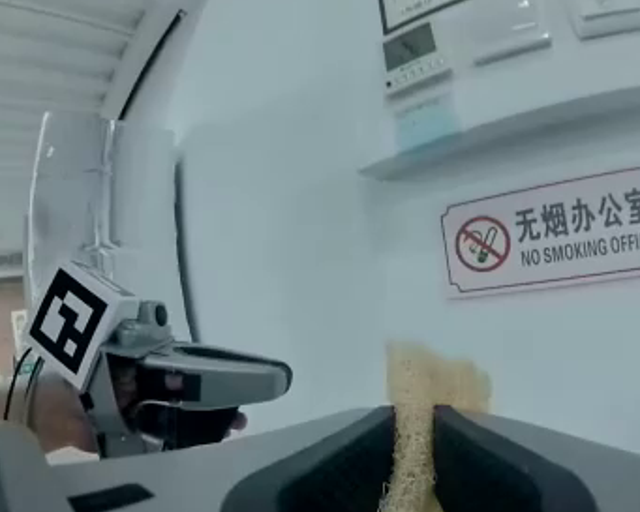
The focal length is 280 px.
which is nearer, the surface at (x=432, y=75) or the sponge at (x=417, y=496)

the sponge at (x=417, y=496)

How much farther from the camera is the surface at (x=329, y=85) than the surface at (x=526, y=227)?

19.0 centimeters

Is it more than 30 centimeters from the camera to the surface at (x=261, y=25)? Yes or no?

yes

